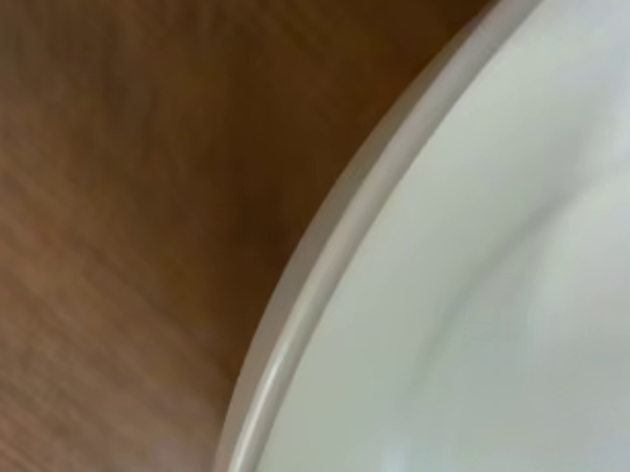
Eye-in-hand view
How far off is the surface at (50,417) from whoever took this picture?
about 4.5 inches
distance camera the surface at (530,263)
about 4.4 inches
the camera and the surface at (76,15) less than 9 inches apart?
yes
So how far away from us is the surface at (212,380) in this picture?
about 4.6 inches
From the camera's point of view, is the surface at (232,198) more than 9 inches away?
no
